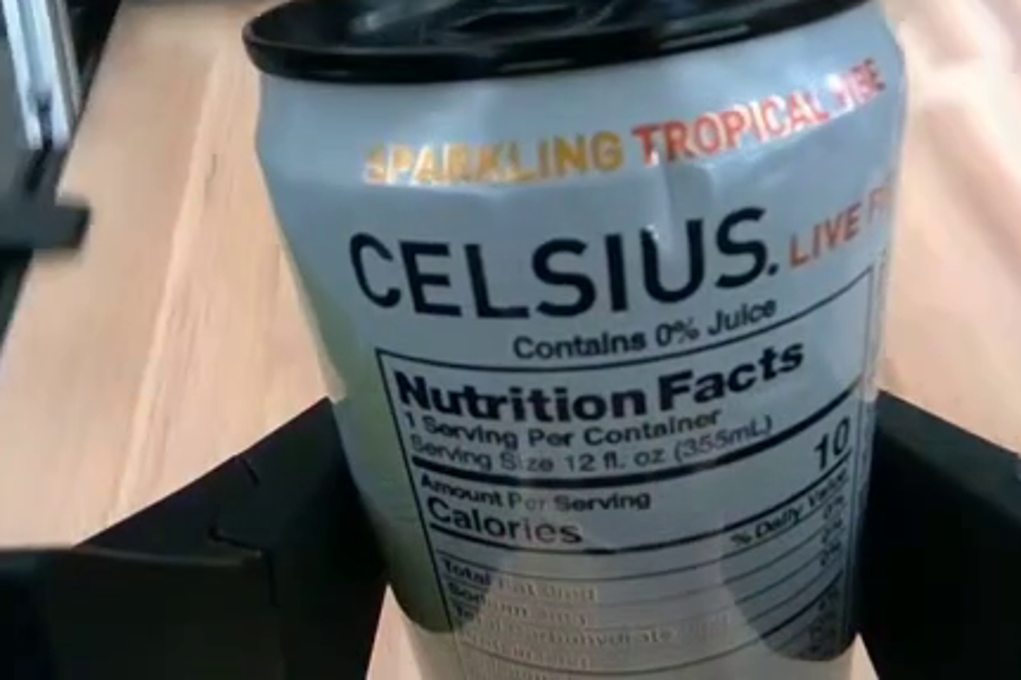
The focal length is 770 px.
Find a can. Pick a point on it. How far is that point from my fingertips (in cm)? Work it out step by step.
Where the fingertips would meet: pixel (611, 389), depth: about 10.9 cm
Can: pixel (579, 138), depth: about 5.1 cm
Forward = object depth - fingertip depth = 5.1 - 10.9 = -5.8 cm
Right of the fingertips: about -0.8 cm
Down from the fingertips: about -2.6 cm
Total distance = sqrt(forward^2 + right^2 + down^2) = sqrt((-5.8)^2 + (-0.8)^2 + (-2.6)^2) = 6.4 cm
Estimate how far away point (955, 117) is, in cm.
36.9
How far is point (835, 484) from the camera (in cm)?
7.0
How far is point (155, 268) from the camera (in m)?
0.313
